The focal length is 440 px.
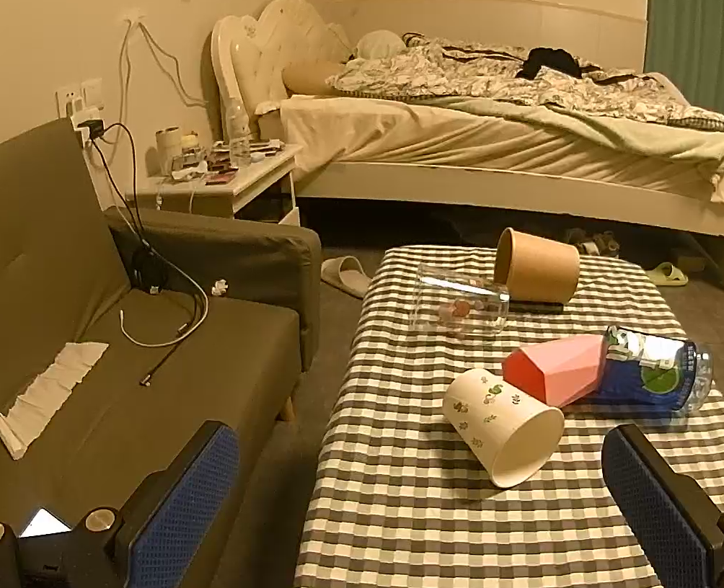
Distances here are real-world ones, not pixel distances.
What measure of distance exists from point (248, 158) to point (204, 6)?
70.4 cm

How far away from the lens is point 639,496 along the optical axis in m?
0.078

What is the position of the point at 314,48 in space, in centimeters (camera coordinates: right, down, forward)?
(-28.0, -125.7, 203.5)

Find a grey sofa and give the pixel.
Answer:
[40, 326]

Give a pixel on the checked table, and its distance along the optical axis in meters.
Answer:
(472, 586), 0.239 meters

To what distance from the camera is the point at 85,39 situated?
85.7 centimetres

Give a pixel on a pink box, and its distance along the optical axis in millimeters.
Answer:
[555,370], 334 millimeters

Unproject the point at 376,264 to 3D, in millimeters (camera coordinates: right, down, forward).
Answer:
(55, -110, 1675)

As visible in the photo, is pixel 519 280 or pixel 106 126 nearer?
pixel 519 280

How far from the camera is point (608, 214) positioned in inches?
54.90

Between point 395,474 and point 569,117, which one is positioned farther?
point 569,117

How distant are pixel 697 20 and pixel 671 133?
6.264 ft

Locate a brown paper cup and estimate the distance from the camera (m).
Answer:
(537, 265), 0.471 m

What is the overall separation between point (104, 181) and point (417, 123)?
1.014m

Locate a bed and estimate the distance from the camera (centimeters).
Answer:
(508,139), 137.9 centimeters

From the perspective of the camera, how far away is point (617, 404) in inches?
14.25

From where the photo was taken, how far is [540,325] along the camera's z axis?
477 mm

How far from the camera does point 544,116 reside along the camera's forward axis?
1.328 meters

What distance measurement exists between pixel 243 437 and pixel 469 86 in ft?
4.454

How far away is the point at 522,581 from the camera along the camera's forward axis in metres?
0.236

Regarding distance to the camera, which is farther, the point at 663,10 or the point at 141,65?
the point at 663,10

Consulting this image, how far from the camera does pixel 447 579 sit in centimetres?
24.5
